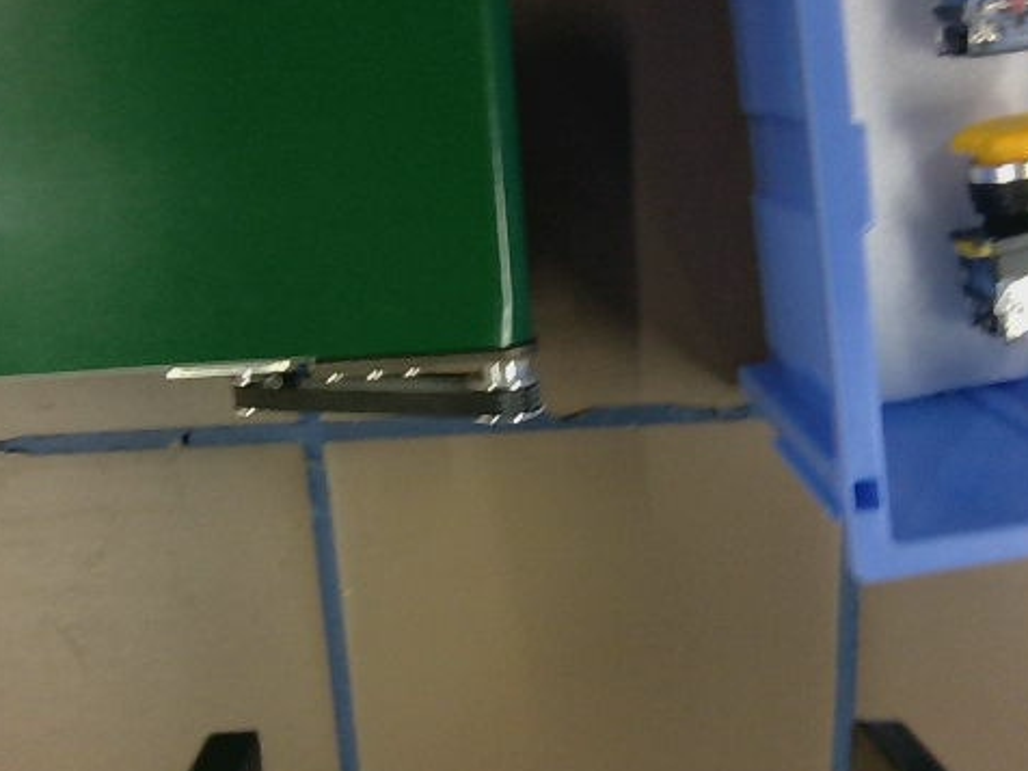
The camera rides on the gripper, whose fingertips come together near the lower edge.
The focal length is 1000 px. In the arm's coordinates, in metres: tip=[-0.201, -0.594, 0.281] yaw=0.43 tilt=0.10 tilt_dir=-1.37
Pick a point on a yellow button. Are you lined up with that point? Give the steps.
Yellow button: at (1016, 139)
Going straight down, the gripper lands at: (522, 425)
Error right in the picture ≈ 0.181 m
Error up in the picture ≈ 0.096 m
Picture right, in the arm's axes = (cos(yaw), sin(yaw)) = (cos(0.43), sin(0.43)) = (0.909, 0.417)
Picture up, in the arm's axes = (-sin(yaw), cos(yaw)) = (-0.417, 0.909)
Move = error right × picture right + error up × picture up = 0.181 × (0.909, 0.417) + 0.096 × (-0.417, 0.909) = (0.124, 0.163) m
New position = tip + move = (-0.201, -0.594) + (0.124, 0.163) = (-0.077, -0.431) m
Length of the move = √(0.124² + 0.163²) = 0.205 m
Lined up (within 0.02 m)? 0.205 ≥ 0.02, so no
